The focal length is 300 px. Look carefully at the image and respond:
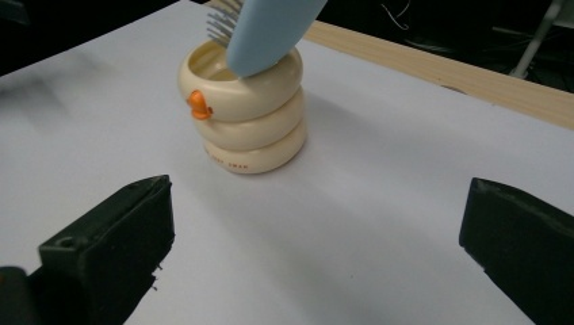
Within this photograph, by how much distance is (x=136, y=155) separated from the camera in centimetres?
31.8

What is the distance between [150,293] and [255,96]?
16.4 centimetres

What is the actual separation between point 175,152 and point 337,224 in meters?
0.187

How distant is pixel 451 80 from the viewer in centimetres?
37.5

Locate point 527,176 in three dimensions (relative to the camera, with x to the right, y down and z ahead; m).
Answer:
(0.204, 0.012, 0.247)

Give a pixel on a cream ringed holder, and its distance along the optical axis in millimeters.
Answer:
(245, 111), 219 millimeters

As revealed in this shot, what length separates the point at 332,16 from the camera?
1.428 meters

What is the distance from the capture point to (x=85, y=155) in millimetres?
327

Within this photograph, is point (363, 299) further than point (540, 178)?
No

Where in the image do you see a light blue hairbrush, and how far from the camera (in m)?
(267, 30), 0.159 m

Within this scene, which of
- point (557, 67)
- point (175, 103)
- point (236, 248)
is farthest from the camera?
point (557, 67)

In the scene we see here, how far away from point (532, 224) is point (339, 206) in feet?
0.605

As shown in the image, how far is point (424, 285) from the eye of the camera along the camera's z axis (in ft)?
0.657

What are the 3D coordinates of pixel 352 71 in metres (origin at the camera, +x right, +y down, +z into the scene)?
(0.085, -0.117, 0.376)

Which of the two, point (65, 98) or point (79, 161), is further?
point (65, 98)

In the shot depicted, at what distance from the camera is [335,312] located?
0.640 ft

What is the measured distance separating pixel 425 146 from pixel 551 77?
158.9cm

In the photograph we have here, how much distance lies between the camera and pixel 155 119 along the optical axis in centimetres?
35.5

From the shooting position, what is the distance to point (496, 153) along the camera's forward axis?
0.874 ft
